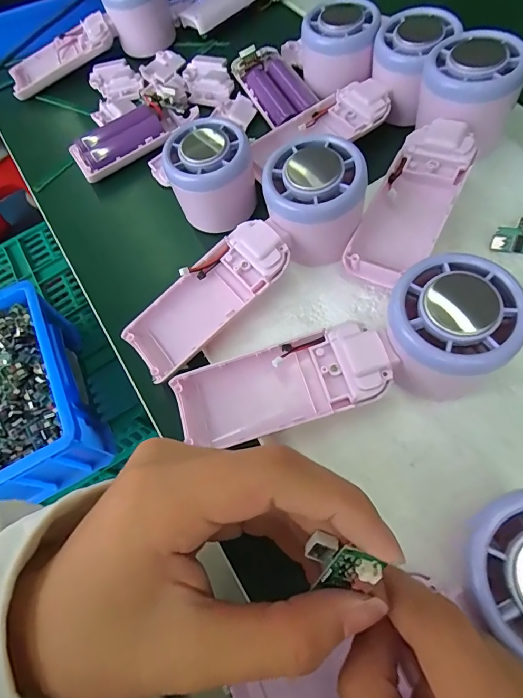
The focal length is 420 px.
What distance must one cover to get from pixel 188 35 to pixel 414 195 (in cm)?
30.0

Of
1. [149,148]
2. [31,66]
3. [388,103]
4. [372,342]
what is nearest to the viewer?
[372,342]

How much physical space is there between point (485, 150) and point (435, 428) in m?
0.185

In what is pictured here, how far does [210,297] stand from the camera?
0.842 feet

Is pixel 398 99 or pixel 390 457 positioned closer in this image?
pixel 390 457

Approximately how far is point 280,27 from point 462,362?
0.413 m

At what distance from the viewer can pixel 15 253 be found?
2.425 ft

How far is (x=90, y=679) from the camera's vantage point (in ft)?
0.461

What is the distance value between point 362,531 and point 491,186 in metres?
0.233

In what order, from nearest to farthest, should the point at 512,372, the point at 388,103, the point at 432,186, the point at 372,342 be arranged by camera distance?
1. the point at 372,342
2. the point at 512,372
3. the point at 432,186
4. the point at 388,103

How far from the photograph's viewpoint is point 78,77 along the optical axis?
14.55 inches

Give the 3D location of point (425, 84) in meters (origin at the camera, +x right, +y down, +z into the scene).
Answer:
(0.103, -0.165, 0.252)

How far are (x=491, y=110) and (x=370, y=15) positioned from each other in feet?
0.393

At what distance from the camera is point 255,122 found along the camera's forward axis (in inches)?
12.84

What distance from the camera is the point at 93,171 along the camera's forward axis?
31.0 cm

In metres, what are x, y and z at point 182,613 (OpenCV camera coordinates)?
(-0.025, 0.082, 0.137)

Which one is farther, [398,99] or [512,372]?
[398,99]

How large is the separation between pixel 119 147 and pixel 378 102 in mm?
193

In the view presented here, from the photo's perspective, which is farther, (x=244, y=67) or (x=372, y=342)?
(x=244, y=67)

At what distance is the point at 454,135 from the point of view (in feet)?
0.781

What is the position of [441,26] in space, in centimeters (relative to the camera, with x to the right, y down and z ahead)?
(11.9, -21.2, 26.2)

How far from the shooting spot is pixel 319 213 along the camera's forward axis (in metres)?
0.213

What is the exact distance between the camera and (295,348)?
0.707 ft
